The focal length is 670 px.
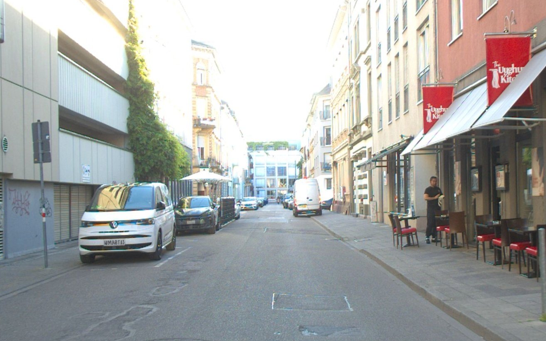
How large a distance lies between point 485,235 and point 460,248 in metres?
2.34

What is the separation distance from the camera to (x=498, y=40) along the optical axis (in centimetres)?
1414

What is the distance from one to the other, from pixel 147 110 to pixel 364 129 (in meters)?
11.5

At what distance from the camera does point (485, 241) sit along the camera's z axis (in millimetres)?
13025

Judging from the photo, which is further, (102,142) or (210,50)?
(210,50)

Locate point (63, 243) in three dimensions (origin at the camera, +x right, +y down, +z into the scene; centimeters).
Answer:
(-727, 241, 2365)

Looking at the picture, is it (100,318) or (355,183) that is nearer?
(100,318)

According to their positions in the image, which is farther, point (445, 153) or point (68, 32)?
point (68, 32)

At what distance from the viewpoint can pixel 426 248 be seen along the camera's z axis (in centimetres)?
1653

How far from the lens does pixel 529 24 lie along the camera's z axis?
40.6ft

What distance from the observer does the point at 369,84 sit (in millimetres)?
35351

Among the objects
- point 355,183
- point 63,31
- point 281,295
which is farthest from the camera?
point 355,183

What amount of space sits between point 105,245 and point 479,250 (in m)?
8.60

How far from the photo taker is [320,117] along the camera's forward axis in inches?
2865

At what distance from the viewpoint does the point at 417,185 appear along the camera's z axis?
22948 millimetres

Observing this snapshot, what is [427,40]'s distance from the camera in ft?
70.2

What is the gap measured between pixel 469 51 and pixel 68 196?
49.2 ft

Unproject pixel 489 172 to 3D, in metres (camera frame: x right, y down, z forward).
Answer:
(4.97, 0.04, 15.23)

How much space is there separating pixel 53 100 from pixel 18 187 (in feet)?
11.8

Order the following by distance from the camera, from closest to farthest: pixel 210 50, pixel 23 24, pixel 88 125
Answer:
pixel 23 24 → pixel 88 125 → pixel 210 50

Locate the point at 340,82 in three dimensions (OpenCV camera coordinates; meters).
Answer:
(5.12, -6.38, 51.39)

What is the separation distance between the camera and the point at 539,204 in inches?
470

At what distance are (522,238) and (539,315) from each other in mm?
4137
